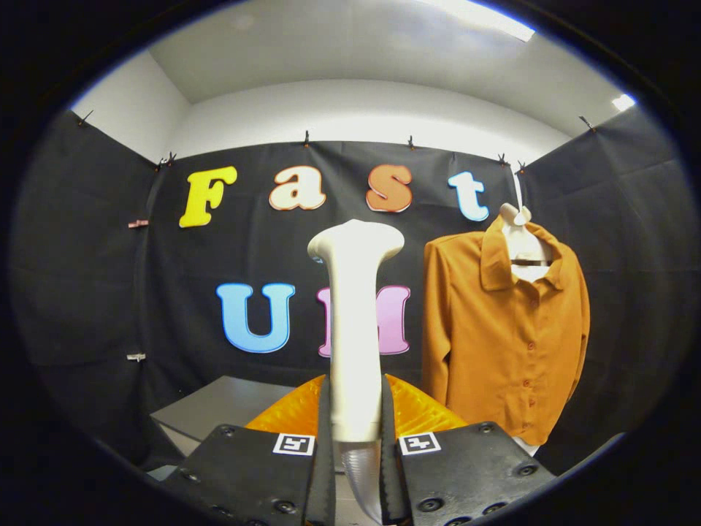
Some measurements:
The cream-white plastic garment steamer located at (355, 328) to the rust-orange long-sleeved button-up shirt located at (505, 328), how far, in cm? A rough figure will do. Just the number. 34
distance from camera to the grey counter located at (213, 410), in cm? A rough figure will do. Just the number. 33
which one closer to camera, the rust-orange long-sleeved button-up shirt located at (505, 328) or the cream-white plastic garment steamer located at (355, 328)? cream-white plastic garment steamer
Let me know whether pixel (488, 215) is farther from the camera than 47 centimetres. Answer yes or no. Yes.
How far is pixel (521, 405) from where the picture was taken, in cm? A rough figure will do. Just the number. 28
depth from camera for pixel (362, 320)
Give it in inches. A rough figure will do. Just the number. 5
